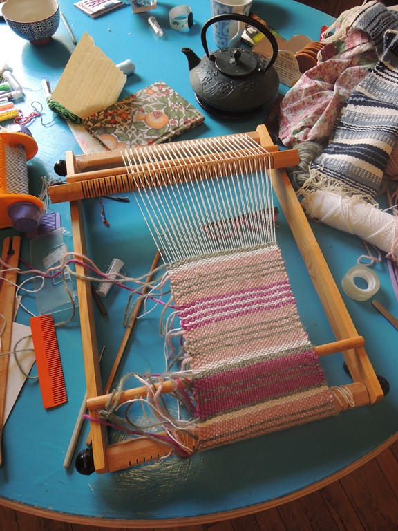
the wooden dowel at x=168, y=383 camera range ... 67.0 cm
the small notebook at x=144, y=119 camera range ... 100.0 cm
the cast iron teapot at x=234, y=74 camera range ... 93.7 cm
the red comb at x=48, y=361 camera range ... 75.6 cm
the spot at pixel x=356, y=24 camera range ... 97.2 cm
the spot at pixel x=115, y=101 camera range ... 102.0 cm
